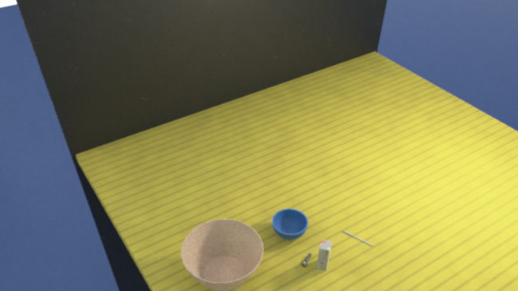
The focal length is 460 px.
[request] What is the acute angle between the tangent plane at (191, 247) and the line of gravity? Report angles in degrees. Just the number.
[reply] 21
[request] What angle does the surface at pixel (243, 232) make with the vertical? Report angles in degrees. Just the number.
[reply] 20
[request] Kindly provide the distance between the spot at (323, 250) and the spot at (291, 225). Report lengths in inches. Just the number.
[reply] 6.2
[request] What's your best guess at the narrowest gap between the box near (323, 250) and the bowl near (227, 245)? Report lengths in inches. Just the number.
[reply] 4.7
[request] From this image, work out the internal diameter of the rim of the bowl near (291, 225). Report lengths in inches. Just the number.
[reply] 3.0
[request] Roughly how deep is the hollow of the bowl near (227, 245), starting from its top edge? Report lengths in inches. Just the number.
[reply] 3.3
